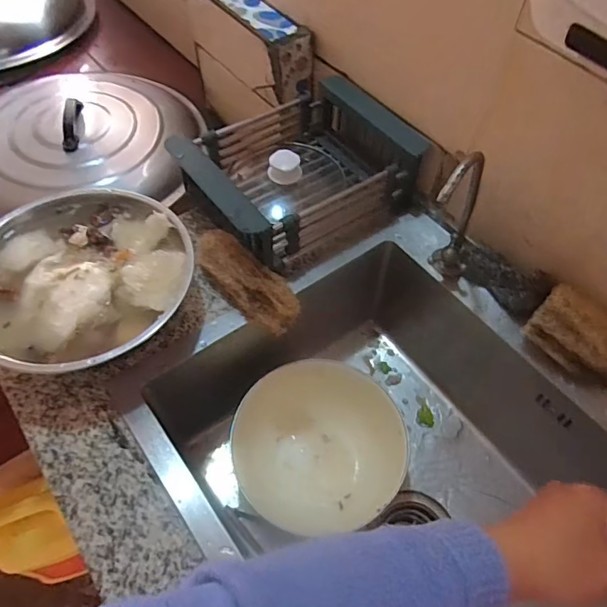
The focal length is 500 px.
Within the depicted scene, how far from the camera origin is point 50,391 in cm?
50.5

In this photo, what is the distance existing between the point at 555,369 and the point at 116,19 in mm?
1111

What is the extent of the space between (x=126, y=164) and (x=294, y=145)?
0.31 meters

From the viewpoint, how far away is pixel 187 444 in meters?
0.64

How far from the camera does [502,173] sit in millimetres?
539

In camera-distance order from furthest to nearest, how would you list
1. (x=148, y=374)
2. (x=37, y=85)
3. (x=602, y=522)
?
1. (x=37, y=85)
2. (x=148, y=374)
3. (x=602, y=522)

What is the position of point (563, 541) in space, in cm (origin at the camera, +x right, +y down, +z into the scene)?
(14.9, 13.6, 28.6)

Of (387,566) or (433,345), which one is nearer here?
(387,566)

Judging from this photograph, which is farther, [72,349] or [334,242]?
[334,242]

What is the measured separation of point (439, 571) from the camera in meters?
0.25

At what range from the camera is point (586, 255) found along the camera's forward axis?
0.51 meters

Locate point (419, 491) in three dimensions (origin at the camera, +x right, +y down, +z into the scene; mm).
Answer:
(147, 237, 629)

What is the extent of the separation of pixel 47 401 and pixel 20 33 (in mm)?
839

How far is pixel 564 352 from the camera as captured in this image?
20.22 inches

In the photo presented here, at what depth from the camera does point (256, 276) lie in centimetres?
54.4

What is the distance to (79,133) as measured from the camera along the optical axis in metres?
0.80

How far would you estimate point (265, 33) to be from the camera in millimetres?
663

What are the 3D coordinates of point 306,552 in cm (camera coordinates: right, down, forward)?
(0.2, 12.0, 24.2)

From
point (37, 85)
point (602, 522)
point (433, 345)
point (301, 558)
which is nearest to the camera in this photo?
point (301, 558)

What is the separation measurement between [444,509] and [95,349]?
1.477ft

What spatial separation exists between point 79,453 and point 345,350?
39.1cm

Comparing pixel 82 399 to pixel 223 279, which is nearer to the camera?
pixel 82 399

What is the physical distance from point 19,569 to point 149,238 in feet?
1.94
